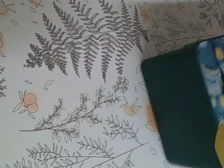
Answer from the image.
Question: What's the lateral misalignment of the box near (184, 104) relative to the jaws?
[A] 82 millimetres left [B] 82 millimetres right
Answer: [B]

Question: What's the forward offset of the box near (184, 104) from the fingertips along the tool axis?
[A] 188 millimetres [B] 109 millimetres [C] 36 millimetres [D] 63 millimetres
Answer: [B]

